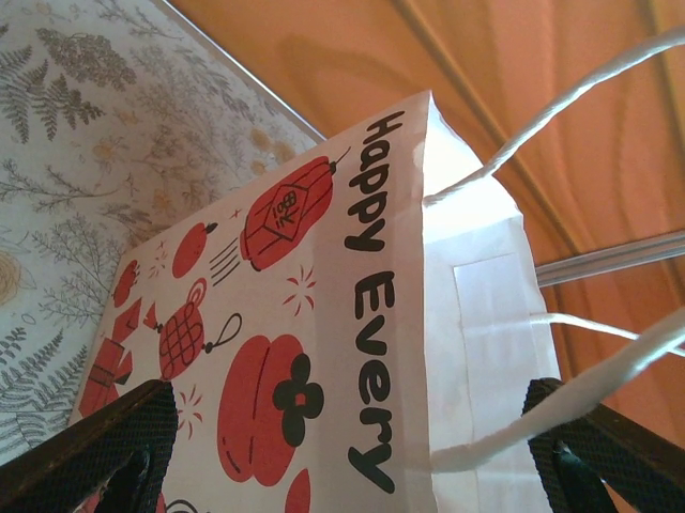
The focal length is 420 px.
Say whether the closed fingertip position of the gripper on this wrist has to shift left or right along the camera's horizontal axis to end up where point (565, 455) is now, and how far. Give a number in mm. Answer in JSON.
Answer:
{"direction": "right", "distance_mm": 42}

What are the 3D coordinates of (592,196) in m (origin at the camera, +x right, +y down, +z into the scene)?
(0.422, -0.100, 0.703)

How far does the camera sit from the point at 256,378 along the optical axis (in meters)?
0.159

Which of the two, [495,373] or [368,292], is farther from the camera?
[495,373]

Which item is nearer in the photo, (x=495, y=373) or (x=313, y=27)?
(x=495, y=373)

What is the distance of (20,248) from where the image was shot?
10.68 inches

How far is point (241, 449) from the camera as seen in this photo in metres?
0.153

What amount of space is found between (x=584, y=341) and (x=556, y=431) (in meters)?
0.854

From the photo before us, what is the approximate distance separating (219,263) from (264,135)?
324 mm

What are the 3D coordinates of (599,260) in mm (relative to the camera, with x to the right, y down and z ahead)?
(518, 10, 837)

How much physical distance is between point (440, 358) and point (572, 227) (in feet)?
2.200

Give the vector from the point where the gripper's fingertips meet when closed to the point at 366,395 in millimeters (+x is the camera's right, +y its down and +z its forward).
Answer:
(5, 8, 26)

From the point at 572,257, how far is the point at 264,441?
2.893ft

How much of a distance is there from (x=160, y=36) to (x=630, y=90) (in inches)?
22.14

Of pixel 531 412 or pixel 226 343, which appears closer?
pixel 531 412

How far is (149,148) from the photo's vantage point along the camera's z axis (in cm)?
36.7

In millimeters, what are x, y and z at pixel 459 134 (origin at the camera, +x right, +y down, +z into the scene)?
(170, -177, 610)

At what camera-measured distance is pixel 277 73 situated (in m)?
0.536

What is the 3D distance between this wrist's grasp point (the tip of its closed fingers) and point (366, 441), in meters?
0.030

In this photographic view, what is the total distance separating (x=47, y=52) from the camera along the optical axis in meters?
0.321

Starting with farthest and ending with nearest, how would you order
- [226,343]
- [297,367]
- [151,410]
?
[226,343], [297,367], [151,410]

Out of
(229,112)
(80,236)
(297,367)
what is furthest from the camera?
(229,112)

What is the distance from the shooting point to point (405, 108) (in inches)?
6.49

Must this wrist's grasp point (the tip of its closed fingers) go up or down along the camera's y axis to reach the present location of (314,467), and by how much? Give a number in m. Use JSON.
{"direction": "down", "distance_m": 0.033}

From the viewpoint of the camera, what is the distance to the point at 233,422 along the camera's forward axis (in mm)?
159

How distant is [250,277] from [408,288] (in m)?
0.085

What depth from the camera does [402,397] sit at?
0.368 ft
